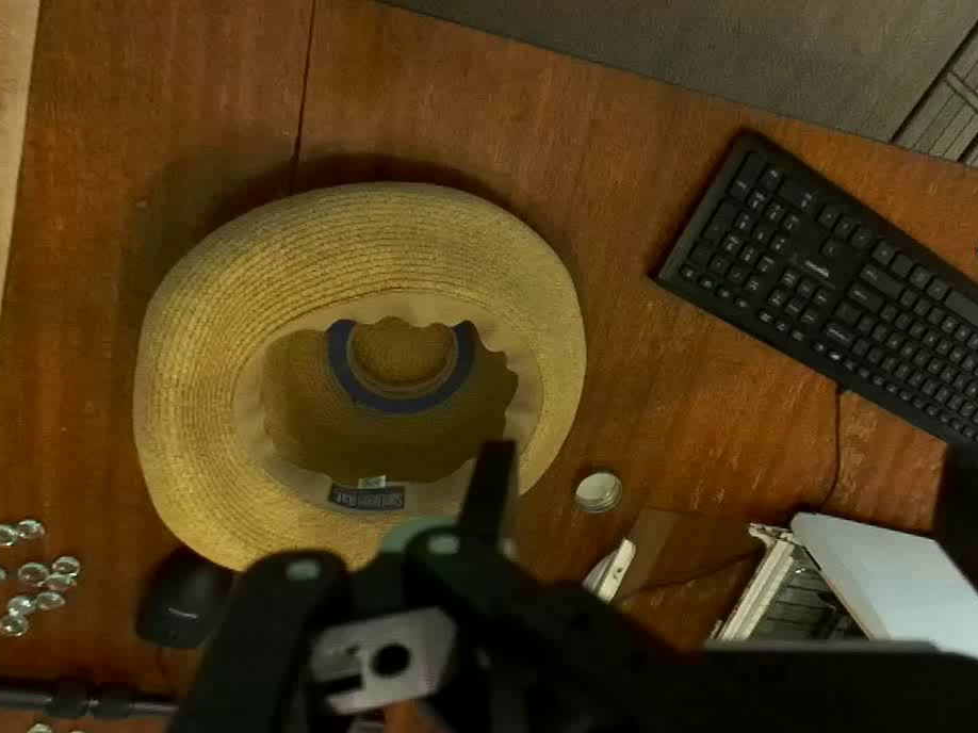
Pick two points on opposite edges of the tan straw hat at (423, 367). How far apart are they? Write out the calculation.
Actual size ≈ 29.7 cm
Edge pixels: (133, 388), (586, 356)
Size in the image = √((586 - 133)² + (388 - 356)²) = 454 px
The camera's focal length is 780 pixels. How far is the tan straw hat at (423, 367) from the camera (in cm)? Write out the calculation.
Distance = focal length · actual size / size in the image = 780 · 29.7 / 454 = 51.0 cm
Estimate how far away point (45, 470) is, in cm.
60.3
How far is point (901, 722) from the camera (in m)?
0.084
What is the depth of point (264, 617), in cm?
9.8
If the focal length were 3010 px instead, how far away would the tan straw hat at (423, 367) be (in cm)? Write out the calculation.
Distance = focal length · actual size / size in the image = 3010 · 29.7 / 454 = 196.9 cm
